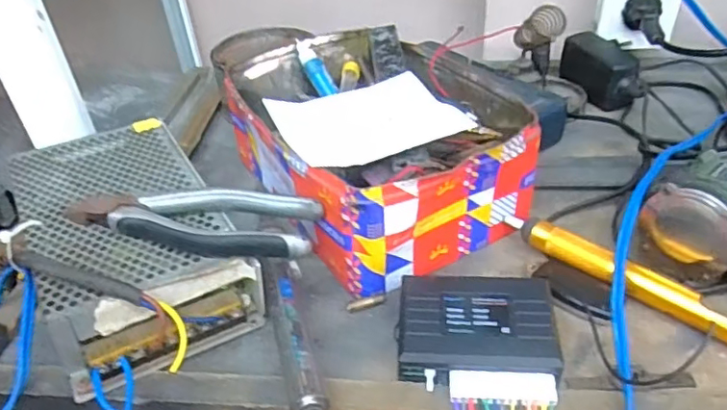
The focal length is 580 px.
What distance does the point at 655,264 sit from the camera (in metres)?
0.37

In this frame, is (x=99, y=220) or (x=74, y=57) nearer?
(x=99, y=220)

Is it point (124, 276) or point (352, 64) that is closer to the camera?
point (124, 276)

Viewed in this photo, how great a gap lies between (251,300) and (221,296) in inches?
0.85

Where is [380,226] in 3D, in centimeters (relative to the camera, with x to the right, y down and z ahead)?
(1.0, 1.3, 34.0)

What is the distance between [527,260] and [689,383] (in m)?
0.12

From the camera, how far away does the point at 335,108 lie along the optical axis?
1.352 ft

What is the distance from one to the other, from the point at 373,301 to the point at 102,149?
23.4 cm

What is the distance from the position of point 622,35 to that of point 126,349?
0.52 m

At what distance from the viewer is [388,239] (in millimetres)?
349

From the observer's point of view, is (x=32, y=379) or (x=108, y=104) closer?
(x=32, y=379)

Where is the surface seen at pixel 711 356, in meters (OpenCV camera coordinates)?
(0.193, 0.084, 0.324)

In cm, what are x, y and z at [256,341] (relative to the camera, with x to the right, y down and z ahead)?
(-6.5, 8.2, 35.2)

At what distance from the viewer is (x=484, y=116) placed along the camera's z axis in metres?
0.44

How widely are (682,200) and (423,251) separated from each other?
0.15m

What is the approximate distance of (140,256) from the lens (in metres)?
0.34

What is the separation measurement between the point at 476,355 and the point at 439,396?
29 mm

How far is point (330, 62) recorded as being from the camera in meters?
0.54

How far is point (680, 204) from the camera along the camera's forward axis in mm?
344

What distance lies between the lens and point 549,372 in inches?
11.86

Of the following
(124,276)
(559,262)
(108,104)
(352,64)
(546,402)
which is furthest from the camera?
(108,104)

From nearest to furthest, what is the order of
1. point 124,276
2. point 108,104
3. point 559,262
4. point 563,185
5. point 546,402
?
1. point 546,402
2. point 124,276
3. point 559,262
4. point 563,185
5. point 108,104

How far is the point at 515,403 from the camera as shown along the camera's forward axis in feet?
0.97
